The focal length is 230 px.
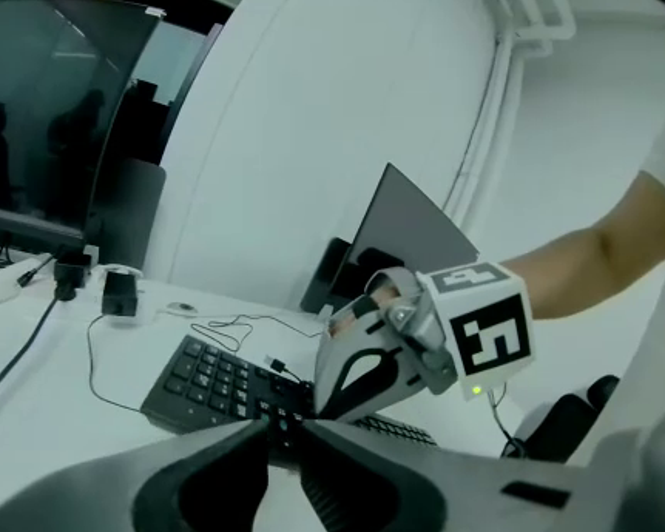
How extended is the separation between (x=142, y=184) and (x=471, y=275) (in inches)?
21.66

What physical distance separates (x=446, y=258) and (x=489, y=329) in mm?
727

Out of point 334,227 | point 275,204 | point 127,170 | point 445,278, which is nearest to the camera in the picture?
point 445,278

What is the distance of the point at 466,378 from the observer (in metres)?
0.155

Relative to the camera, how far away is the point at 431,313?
0.523ft

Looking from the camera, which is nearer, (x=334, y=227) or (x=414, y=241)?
(x=414, y=241)

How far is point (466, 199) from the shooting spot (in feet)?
3.440

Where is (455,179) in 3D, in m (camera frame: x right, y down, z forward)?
(0.601, -0.423, 1.096)

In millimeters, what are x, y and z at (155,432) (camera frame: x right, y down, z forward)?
(-175, 168, 154)

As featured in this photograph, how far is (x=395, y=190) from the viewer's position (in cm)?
59.5

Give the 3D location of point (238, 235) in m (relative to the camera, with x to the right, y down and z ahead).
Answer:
(-0.256, -0.091, 0.611)

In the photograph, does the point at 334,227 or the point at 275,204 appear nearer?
the point at 275,204

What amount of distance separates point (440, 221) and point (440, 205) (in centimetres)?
43.1

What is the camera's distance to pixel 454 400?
2.012ft

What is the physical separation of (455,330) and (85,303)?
45.3 cm

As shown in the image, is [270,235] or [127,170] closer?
[127,170]

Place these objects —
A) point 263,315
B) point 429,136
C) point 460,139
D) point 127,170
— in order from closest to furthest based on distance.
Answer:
point 127,170 → point 263,315 → point 429,136 → point 460,139

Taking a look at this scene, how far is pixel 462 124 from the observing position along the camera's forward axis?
40.18 inches

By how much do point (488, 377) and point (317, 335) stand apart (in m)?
0.498

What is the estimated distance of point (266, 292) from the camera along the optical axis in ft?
2.342

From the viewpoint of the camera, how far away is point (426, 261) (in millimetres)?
758

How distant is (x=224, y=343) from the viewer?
371mm

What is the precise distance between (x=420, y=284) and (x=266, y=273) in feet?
1.864
